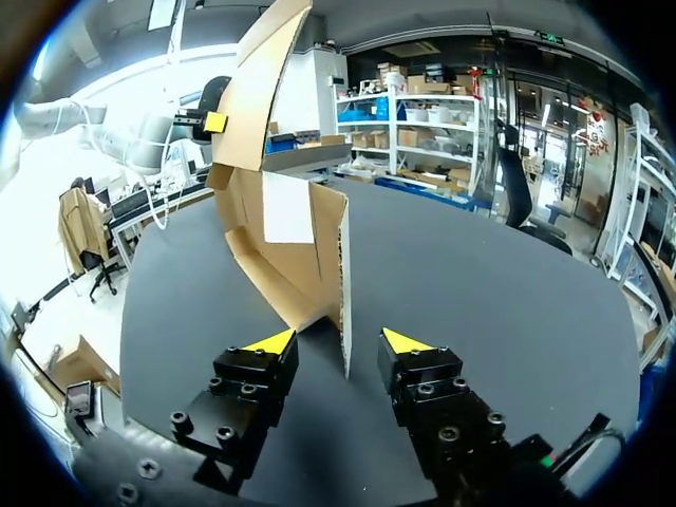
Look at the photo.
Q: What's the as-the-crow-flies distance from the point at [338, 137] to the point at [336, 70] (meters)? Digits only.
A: 1.96
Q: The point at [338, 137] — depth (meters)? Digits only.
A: 2.31
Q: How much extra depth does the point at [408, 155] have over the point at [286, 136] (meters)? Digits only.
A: 0.68
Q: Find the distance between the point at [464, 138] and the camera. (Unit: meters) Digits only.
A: 2.06
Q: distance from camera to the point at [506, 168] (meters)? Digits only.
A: 0.95
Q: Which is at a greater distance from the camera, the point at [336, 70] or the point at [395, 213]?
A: point at [336, 70]
